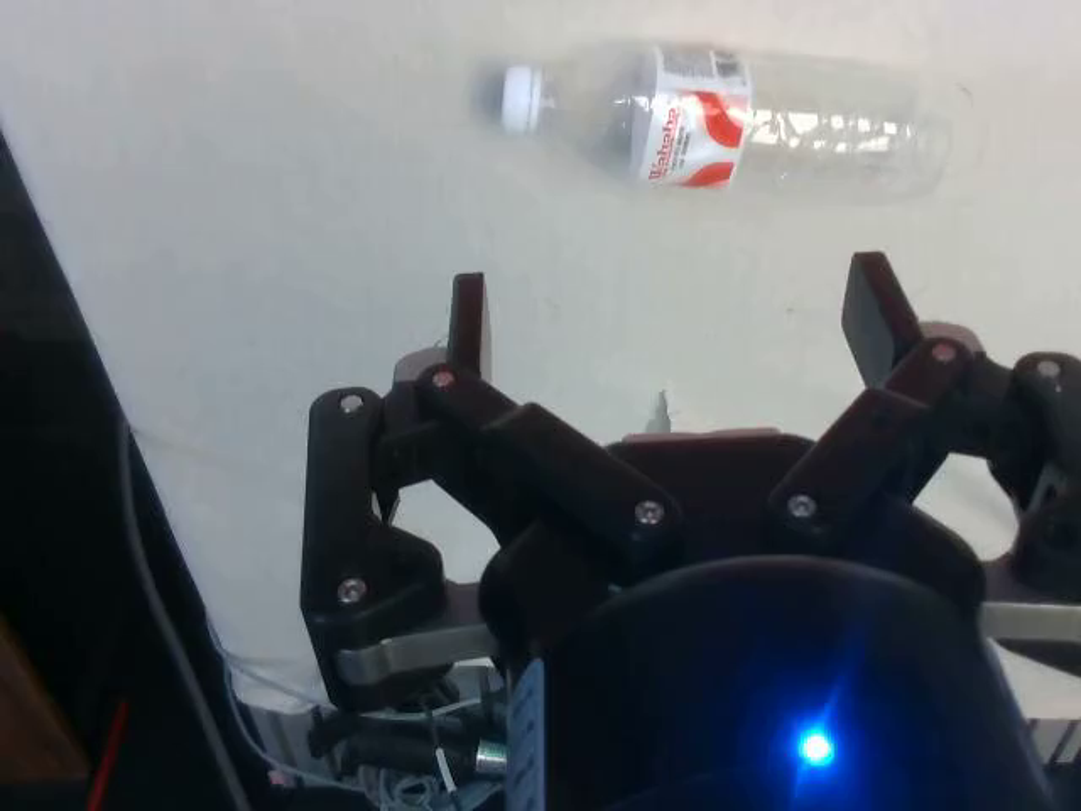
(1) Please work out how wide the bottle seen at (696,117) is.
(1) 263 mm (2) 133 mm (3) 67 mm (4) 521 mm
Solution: (3) 67 mm
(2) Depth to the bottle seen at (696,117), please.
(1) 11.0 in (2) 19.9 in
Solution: (2) 19.9 in
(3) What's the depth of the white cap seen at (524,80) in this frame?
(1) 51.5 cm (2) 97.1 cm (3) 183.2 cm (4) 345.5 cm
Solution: (1) 51.5 cm
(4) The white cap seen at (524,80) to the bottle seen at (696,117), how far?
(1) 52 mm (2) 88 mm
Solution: (2) 88 mm
